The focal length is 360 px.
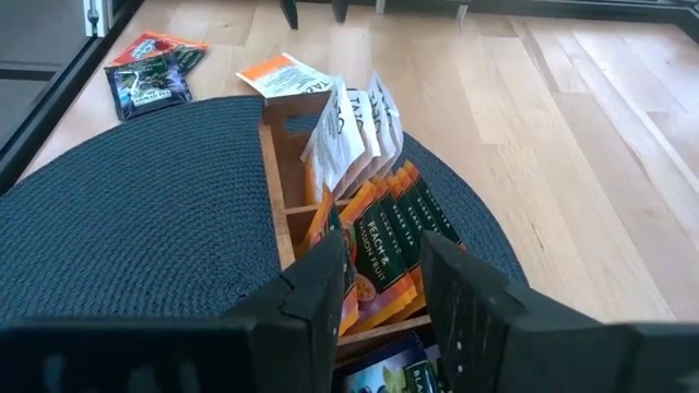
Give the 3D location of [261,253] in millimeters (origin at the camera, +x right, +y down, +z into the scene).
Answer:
(-62, 39, 244)

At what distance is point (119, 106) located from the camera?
318mm

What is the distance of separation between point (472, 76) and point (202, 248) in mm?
322

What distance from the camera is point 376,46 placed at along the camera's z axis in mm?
410

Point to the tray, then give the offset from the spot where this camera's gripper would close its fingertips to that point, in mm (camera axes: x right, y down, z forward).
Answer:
(300, 197), offset (-44, -19, 128)

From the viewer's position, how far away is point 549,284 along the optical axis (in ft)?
0.804

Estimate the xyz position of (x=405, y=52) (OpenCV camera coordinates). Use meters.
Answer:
(0.063, -0.166, 0.406)

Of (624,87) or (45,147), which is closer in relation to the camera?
(45,147)

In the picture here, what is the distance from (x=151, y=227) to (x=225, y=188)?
0.191 feet

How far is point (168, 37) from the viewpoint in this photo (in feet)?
1.279

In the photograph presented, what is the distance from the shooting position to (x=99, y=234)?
0.800ft

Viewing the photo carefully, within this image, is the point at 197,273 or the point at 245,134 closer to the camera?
the point at 197,273

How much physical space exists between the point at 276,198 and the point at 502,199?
0.602 feet

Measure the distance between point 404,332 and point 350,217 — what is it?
2.65 inches

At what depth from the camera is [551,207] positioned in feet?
0.934

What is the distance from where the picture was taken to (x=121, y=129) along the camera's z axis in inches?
11.93

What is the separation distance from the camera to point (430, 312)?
9.6 centimetres

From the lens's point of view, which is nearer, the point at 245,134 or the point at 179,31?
the point at 245,134
